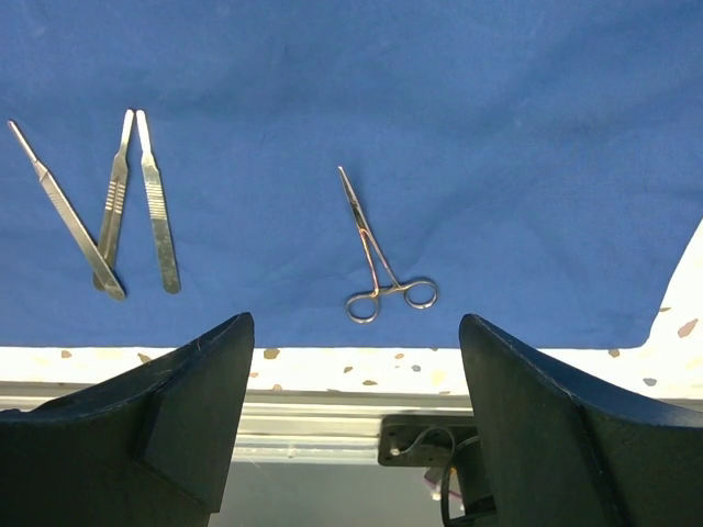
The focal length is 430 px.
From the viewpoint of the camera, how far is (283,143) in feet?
0.780

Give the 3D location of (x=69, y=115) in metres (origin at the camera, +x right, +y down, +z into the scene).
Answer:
(-0.154, -0.082, 0.227)

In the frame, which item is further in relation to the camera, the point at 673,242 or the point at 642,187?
the point at 673,242

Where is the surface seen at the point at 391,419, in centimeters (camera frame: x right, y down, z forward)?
(2.8, 13.5, 38.9)

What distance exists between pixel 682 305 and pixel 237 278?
0.326m

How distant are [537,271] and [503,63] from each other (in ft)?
0.454

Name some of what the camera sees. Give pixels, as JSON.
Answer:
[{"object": "ring-handled instrument", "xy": [380, 269]}]

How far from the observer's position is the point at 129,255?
0.280m

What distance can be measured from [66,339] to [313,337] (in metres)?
0.186

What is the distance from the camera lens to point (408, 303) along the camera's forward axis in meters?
0.306

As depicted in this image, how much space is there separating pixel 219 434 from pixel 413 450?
337 mm

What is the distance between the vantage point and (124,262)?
284mm

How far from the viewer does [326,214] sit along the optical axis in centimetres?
26.3

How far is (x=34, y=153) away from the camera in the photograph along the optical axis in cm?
23.9

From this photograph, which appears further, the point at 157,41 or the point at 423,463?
the point at 423,463

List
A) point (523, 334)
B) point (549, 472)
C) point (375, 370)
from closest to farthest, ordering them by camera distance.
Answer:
point (549, 472)
point (523, 334)
point (375, 370)

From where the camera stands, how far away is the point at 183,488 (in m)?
0.089

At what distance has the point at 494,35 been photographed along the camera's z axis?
0.207m
